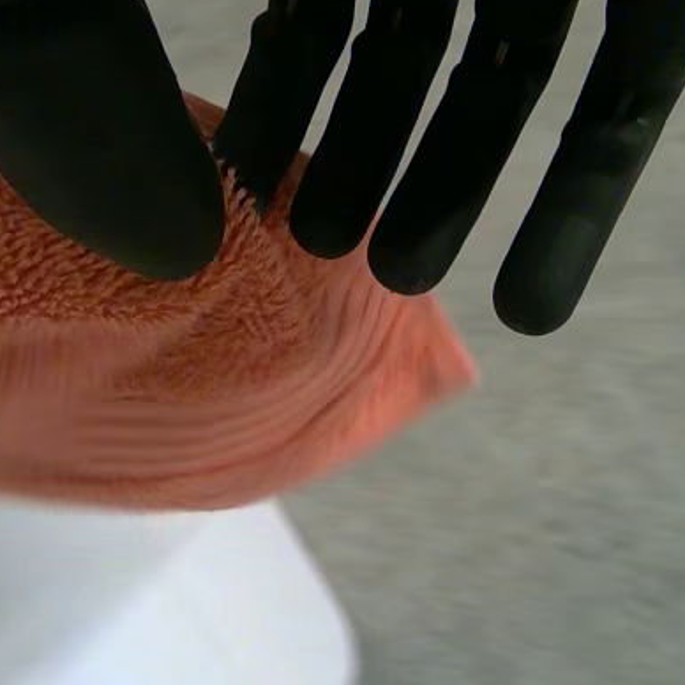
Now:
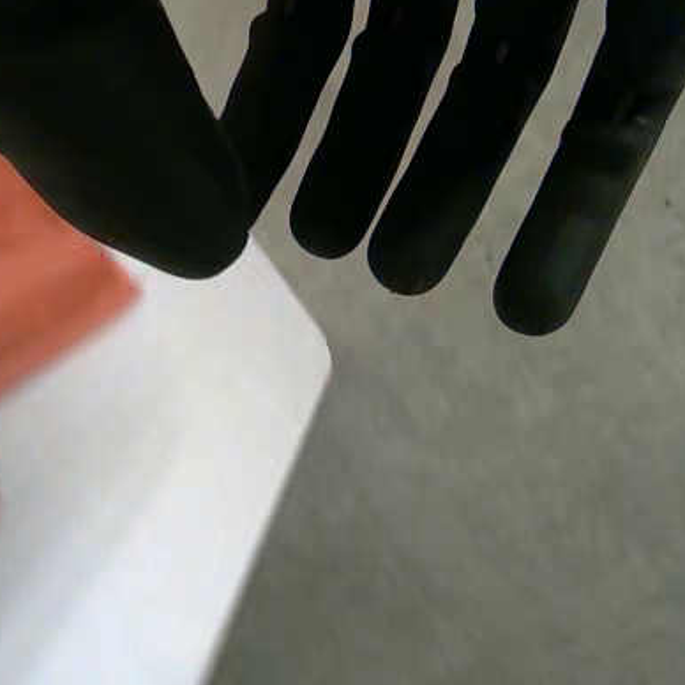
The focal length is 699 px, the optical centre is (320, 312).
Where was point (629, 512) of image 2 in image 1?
out of view
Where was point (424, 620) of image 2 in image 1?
out of view
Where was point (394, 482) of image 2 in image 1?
out of view
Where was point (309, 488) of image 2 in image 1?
out of view
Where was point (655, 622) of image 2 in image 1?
out of view
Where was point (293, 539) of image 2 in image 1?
out of view
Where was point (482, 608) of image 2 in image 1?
out of view
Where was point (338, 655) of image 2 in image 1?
out of view
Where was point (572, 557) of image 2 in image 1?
out of view
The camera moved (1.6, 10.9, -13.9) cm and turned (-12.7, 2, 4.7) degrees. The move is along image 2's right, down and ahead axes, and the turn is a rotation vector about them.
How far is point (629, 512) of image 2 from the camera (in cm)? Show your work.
Same point in image 1: out of view, so can't triangulate
Depth by eye ≈ 83.1 cm
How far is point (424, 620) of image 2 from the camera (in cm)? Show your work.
Same point in image 1: out of view, so can't triangulate
Depth by eye ≈ 96.2 cm
